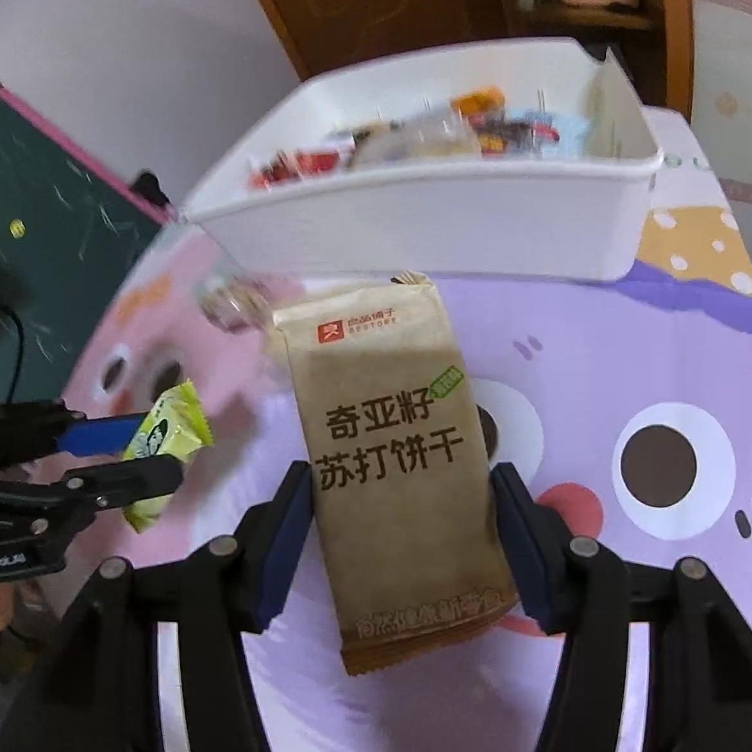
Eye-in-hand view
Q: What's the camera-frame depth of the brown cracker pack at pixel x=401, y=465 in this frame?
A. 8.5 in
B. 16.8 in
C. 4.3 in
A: C.
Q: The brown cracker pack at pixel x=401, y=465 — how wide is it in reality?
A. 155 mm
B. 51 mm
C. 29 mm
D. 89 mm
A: B.
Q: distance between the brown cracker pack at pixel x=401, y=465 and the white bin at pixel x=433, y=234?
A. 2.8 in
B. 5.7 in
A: B.
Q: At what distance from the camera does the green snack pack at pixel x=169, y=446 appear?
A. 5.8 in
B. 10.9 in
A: A.
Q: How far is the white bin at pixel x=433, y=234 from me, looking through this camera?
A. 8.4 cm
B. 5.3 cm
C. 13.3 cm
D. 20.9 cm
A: D.
